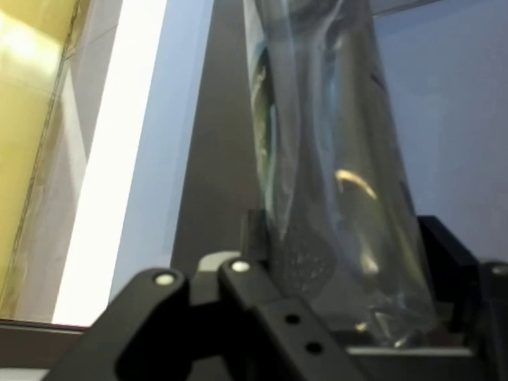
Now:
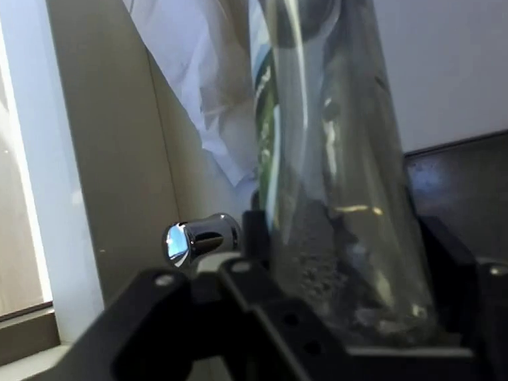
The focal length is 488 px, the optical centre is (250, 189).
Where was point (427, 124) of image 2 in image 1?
out of view
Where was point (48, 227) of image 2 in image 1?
[130, 251]
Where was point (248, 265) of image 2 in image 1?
on the gripper
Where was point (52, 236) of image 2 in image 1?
[131, 261]
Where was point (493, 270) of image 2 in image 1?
on the gripper
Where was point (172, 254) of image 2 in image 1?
hidden
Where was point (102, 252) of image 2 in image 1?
hidden
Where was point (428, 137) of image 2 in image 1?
out of view
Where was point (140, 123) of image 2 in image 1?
[243, 187]
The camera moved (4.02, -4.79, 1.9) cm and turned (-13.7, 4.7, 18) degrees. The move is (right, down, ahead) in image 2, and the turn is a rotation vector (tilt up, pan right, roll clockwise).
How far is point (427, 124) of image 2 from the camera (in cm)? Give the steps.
In image 1: out of view, so can't triangulate
Depth ≈ 32.5 cm
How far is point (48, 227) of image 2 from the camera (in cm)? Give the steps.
In image 1: (130, 251)
Lens distortion: small
With the camera's turn undone = (130, 251) rotated by (13.7, -4.7, -18) degrees = (96, 177)
Shift in y = 177 - 227 = -50 px
Pixels from centre = 177 - 189 = -12 px
Depth = (focal length · move down - pixels from centre · move ahead) / shift = (488 · (-4.79) - (-12) · 1.9) / (-50) = (-2337.52 - (-22.8)) / (-50) = -2314.72 / (-50) = 46.3 cm
